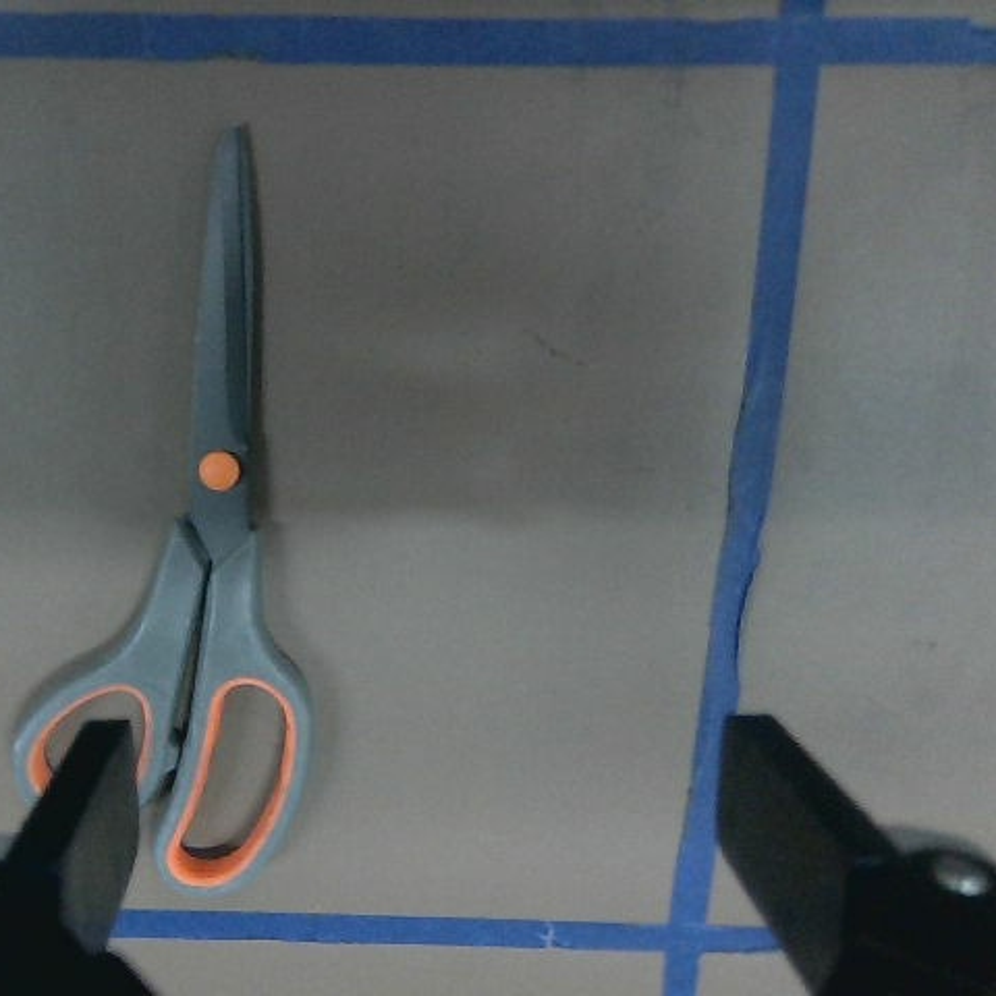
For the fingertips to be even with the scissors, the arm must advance 8.6 centimetres.
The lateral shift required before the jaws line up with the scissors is 5.3 centimetres left.
